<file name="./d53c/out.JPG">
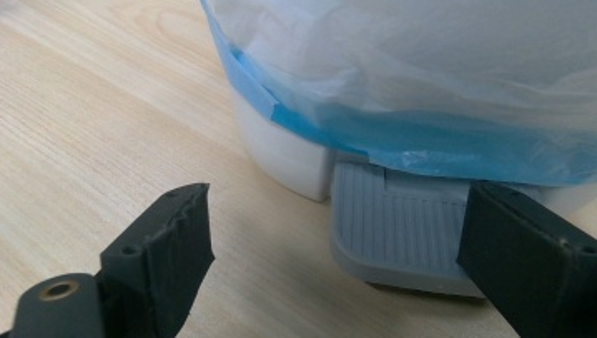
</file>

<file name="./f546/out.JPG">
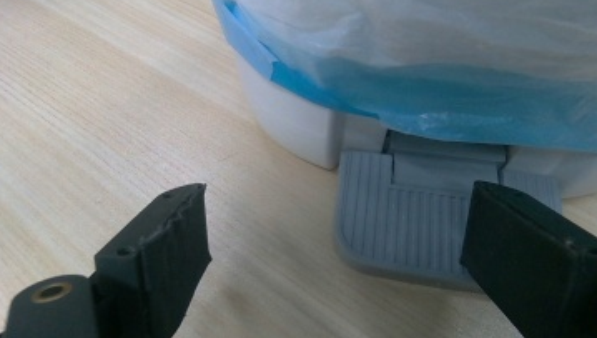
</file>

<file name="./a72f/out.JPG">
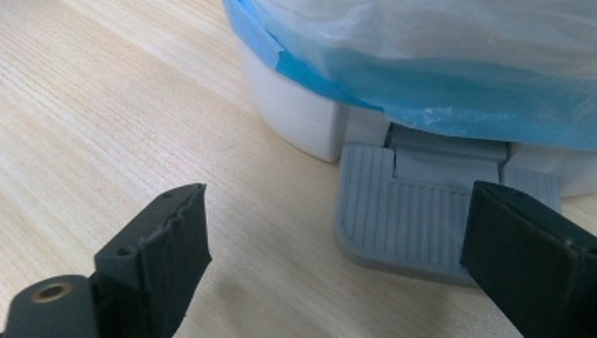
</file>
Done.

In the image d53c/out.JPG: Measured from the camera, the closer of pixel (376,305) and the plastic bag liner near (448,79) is the plastic bag liner near (448,79).
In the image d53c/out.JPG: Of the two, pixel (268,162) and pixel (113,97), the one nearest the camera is pixel (268,162).
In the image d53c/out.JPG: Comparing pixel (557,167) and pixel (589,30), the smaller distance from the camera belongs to pixel (589,30).
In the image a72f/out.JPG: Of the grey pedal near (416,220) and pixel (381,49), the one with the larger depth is the grey pedal near (416,220).
